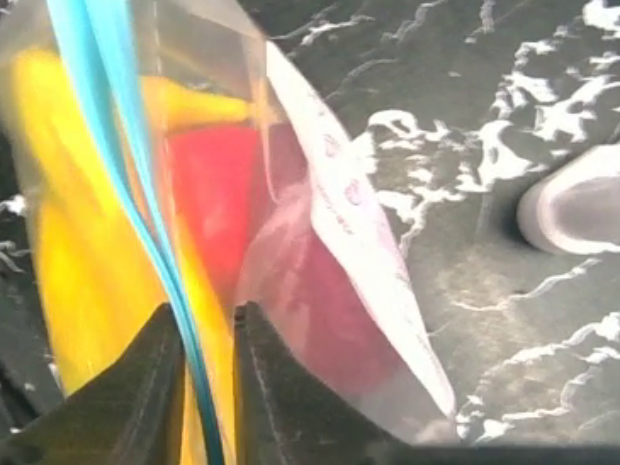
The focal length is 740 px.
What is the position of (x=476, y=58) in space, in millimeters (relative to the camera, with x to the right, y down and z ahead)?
(78, -83, 360)

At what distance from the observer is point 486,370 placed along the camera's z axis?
13.99 inches

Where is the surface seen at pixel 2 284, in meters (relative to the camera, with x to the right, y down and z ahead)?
(-0.158, 0.027, 0.363)

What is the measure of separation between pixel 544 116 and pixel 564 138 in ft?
0.045

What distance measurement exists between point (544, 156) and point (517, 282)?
0.197ft

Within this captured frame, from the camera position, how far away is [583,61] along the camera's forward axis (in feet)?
1.179

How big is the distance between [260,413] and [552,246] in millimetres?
255

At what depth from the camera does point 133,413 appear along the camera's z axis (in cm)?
8.7

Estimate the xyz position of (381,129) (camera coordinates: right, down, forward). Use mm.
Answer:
(33, -49, 360)

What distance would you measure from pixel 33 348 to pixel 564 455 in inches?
14.29

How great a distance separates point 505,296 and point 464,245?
0.030m

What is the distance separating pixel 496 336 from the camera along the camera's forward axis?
0.356 meters

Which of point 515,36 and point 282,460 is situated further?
point 515,36

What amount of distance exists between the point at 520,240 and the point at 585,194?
0.277ft

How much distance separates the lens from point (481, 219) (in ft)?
1.173

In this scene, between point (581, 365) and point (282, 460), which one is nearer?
point (282, 460)

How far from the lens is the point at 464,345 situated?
1.167 ft

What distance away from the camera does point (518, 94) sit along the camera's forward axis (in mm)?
359

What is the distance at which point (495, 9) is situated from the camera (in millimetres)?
361

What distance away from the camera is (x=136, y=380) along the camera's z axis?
3.87 inches
